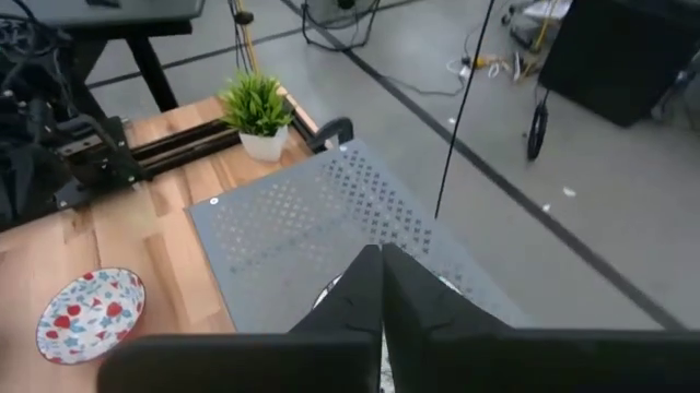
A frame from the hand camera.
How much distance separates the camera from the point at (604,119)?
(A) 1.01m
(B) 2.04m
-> (B)
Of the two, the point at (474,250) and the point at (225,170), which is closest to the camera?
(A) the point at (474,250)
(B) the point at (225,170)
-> (B)
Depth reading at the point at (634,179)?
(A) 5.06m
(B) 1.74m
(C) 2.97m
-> (B)
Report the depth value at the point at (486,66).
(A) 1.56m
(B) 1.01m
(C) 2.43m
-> (C)
